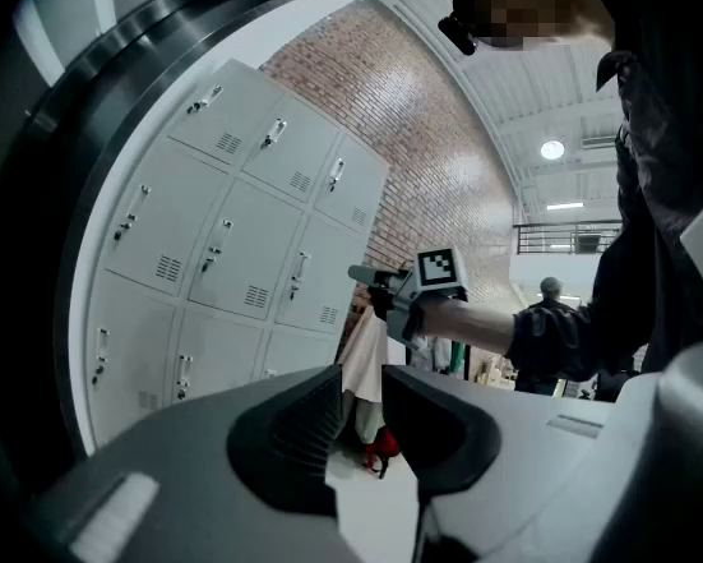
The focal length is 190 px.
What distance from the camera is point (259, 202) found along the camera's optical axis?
59.8cm

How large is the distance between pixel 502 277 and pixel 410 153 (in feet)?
11.255

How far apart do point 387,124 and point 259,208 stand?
4.998 ft

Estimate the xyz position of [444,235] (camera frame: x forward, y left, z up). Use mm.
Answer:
(1971, -1038, 515)

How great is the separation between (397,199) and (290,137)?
1.110 metres

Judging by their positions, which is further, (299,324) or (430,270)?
(299,324)

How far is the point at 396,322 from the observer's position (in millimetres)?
265

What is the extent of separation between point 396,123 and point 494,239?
2802 millimetres

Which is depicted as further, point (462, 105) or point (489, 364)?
point (489, 364)

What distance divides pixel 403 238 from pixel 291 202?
1.158 m

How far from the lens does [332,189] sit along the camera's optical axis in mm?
746

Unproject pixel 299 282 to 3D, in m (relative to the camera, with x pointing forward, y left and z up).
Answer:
(0.706, 0.194, -0.005)

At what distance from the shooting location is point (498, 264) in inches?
125.26

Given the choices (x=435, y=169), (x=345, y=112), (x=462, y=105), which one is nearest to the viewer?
(x=345, y=112)

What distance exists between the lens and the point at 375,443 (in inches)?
41.80

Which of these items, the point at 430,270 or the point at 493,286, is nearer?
the point at 430,270

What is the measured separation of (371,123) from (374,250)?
1.081 meters

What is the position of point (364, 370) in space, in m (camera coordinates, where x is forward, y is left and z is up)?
(1.091, -0.071, -0.534)

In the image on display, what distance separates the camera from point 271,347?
2.161ft

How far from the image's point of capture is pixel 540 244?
10.572 ft

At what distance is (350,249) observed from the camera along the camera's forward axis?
32.41 inches

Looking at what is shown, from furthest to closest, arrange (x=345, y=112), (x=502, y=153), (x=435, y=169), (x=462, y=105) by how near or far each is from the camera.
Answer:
(x=502, y=153) → (x=462, y=105) → (x=435, y=169) → (x=345, y=112)

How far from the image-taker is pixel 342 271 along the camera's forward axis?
2.652ft
